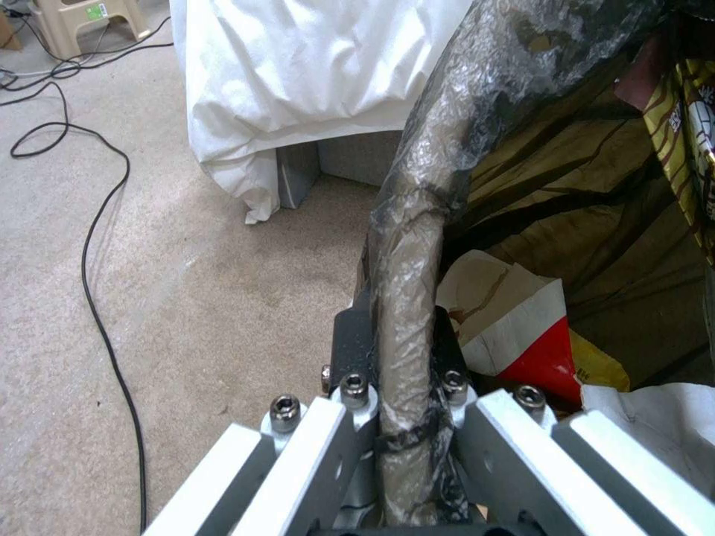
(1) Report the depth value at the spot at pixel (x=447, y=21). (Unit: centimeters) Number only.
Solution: 42.8
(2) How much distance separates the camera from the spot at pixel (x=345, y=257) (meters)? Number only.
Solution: 0.649
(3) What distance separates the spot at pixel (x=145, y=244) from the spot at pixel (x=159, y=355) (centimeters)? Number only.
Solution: 23.9
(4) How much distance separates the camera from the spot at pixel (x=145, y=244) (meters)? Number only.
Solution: 0.730
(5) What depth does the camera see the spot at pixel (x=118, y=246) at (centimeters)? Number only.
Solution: 73.3
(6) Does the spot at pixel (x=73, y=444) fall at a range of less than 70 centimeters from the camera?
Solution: yes
